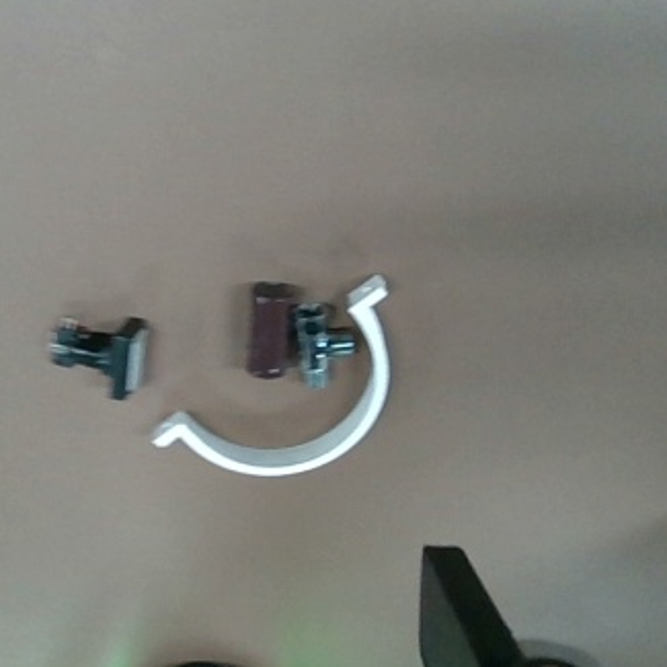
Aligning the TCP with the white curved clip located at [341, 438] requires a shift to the right.
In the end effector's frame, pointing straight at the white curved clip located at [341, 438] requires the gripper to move down.
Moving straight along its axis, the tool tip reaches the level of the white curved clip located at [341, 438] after 40.3 centimetres.
